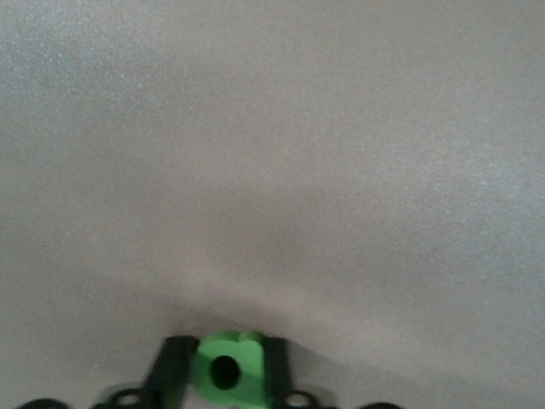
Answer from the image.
(1) What's the range from the camera to the spot at (x=35, y=356)? Use centimeters. Use a full sentence.
Solution: In camera coordinates, the spot at (x=35, y=356) has a depth of 15.4 cm.
(2) How far away does the spot at (x=318, y=312) sit from the point where this was shot? Use centimeters. Use a full sentence.
Solution: The camera sees the spot at (x=318, y=312) at a depth of 15.2 cm.
(3) Calculate the distance from the spot at (x=318, y=312) to the spot at (x=371, y=29). Use centimeters. Use a full sentence.
Solution: The actual distance between the spot at (x=318, y=312) and the spot at (x=371, y=29) is close to 9.0 cm.
